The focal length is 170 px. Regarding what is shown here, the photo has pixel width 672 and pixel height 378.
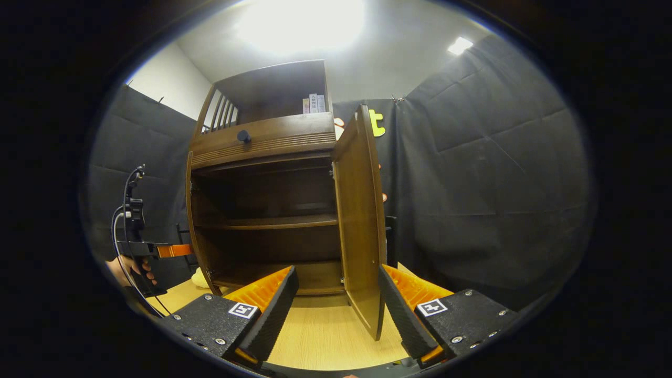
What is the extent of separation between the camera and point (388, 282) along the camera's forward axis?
0.367 ft

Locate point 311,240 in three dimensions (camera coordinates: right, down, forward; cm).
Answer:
(-13.1, 27.1, 81.5)

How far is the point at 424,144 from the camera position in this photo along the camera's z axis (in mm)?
936

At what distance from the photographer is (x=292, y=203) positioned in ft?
2.664

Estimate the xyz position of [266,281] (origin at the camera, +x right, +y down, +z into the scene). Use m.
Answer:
(-0.056, 0.080, 0.110)

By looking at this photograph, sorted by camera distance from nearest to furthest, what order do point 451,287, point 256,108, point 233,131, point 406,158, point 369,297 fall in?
point 369,297, point 233,131, point 451,287, point 256,108, point 406,158

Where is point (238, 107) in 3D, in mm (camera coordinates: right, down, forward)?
(-603, -592, 769)

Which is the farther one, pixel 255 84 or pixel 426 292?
pixel 255 84

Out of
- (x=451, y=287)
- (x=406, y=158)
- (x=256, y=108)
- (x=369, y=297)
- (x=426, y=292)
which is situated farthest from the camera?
(x=406, y=158)

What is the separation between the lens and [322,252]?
0.817 m

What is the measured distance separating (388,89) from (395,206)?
1.266 meters

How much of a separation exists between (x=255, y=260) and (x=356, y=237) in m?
0.727

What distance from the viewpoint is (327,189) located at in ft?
2.712

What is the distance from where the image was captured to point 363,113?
0.215 metres

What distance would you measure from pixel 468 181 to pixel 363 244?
0.712 meters

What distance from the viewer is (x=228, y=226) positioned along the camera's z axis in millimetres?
476

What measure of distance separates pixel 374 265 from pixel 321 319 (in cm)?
40.8

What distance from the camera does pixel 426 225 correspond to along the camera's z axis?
91.2 cm

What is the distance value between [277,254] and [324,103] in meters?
0.918

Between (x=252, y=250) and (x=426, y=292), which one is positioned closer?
(x=426, y=292)

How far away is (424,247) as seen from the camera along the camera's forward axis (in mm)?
900

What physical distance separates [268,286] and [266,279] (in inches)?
0.42

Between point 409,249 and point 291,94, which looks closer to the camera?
point 291,94
